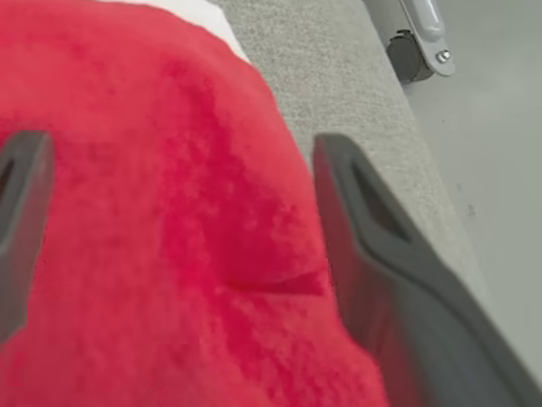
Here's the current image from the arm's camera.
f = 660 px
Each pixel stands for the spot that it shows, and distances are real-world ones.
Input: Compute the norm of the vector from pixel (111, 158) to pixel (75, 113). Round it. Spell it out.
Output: One centimetre
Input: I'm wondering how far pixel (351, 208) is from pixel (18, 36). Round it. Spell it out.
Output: Seven centimetres
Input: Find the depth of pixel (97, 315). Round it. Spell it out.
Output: Eleven centimetres
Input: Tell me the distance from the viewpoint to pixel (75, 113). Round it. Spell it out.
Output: Eleven centimetres
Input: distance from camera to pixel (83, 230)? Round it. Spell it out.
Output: Eleven centimetres
